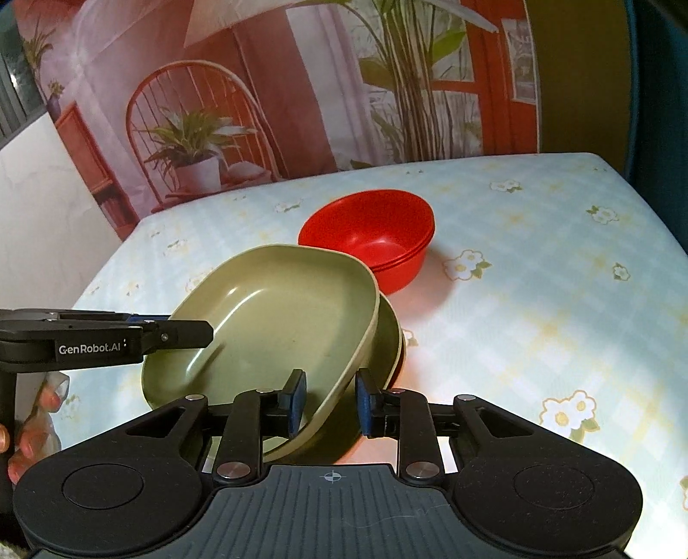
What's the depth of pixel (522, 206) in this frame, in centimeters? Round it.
About 32 cm
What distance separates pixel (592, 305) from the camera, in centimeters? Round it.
About 20 cm
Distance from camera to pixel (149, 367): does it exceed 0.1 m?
Yes
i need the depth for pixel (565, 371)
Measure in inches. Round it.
About 7 in
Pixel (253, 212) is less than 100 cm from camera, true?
Yes
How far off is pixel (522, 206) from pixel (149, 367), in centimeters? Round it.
About 40 cm
